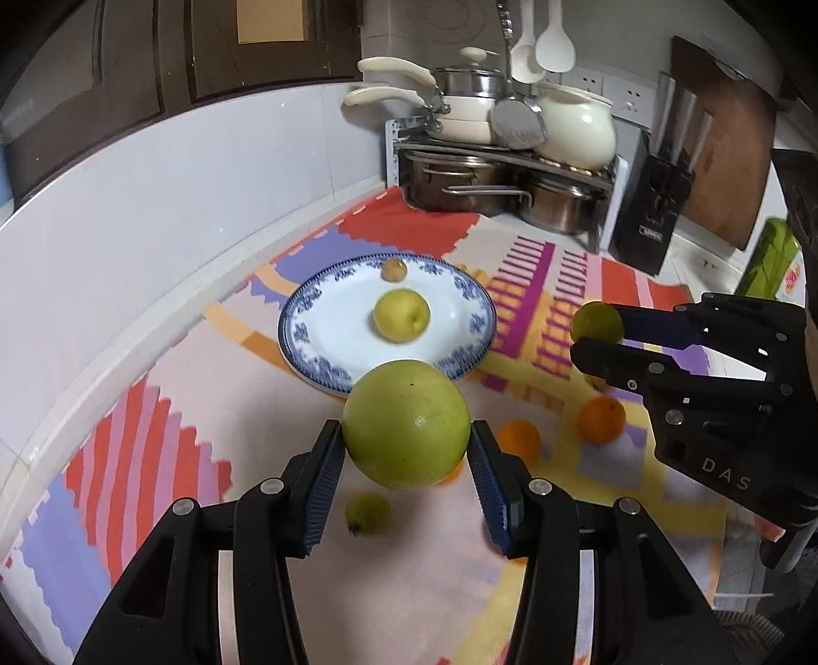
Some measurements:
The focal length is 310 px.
Question: If the aim is to nudge the large green fruit near (404, 421) so it ends up further from the yellow fruit near (594, 319), should the gripper contact the large green fruit near (404, 421) on its right or left side from the camera's perspective?
Answer: right

Question: Suppose the lens is sharp at the distance of the large green fruit near (404, 421). Is the black knife block near (634, 234) blurry from being behind the focus or in front of the focus?
Answer: behind the focus

Question: Which of the large green fruit near (404, 421) or the black knife block near (634, 234) would come nearer the other if slid leftward in the camera's view?
Answer: the black knife block

Question: Suppose the black knife block near (634, 234) gets flicked horizontally so it leaves the picture as soon as possible. Does it go right or left?
Answer: right

